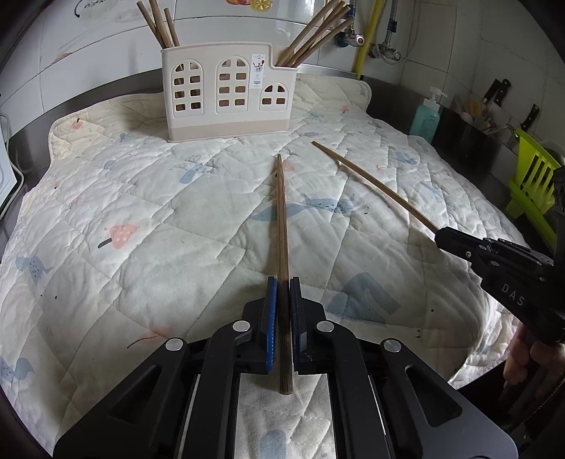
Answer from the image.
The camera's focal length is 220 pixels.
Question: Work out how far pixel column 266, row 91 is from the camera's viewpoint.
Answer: Estimated at 10.4 inches.

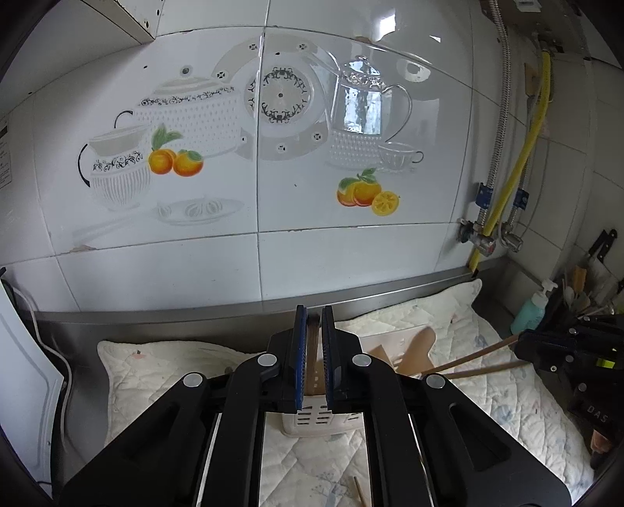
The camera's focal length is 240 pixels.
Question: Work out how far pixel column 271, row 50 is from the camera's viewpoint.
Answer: Estimated at 7.4 inches.

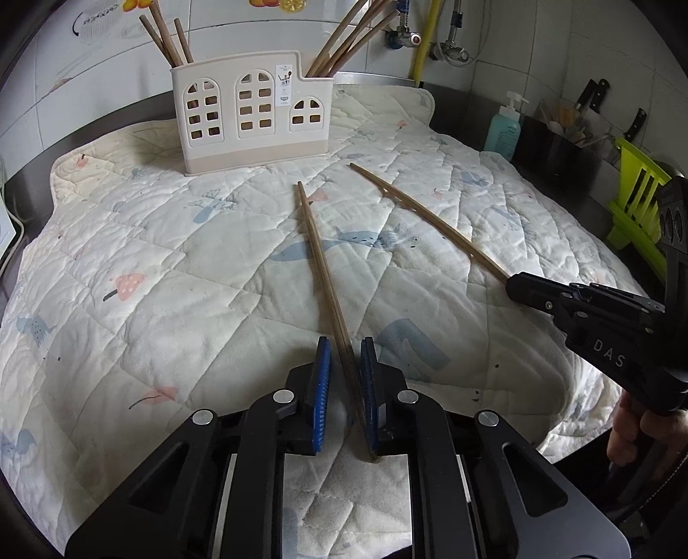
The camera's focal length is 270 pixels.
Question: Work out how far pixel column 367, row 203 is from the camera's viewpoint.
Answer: Estimated at 9.3 inches.

